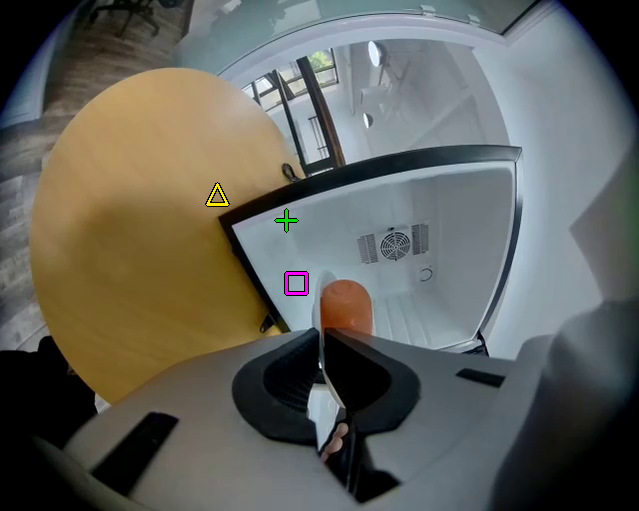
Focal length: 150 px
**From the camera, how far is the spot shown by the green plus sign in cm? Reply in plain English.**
35.6 centimetres from the camera.

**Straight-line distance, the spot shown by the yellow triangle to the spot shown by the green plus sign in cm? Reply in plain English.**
About 16.4 centimetres.

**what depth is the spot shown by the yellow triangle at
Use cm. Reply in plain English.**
Its depth is about 23.4 centimetres.

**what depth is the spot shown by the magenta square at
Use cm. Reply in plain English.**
It's about 34.5 centimetres away.

